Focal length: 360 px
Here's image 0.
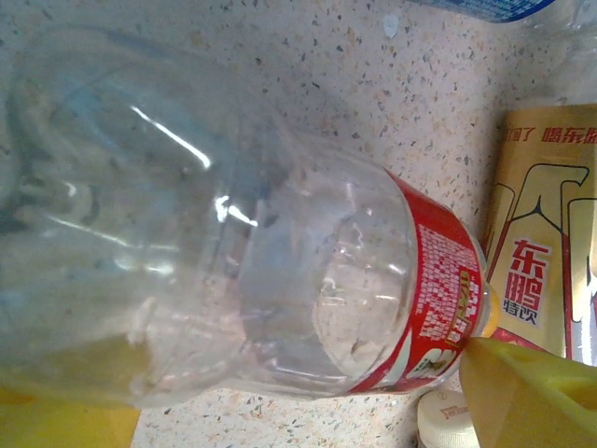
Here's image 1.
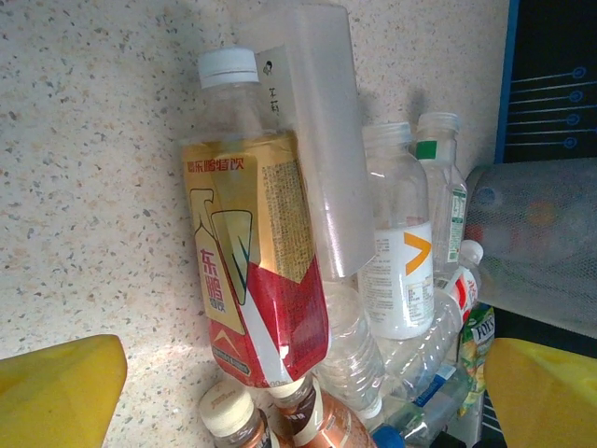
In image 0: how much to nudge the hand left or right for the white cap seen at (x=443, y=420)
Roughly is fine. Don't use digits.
three inches to the right
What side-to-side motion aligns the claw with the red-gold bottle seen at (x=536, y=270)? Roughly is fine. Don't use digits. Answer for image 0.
four inches to the right
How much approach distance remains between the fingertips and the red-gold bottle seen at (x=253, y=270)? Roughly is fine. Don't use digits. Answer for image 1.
three inches
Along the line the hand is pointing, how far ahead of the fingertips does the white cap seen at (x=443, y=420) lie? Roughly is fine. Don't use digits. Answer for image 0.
two inches
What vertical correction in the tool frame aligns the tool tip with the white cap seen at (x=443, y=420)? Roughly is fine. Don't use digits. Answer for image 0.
four inches down
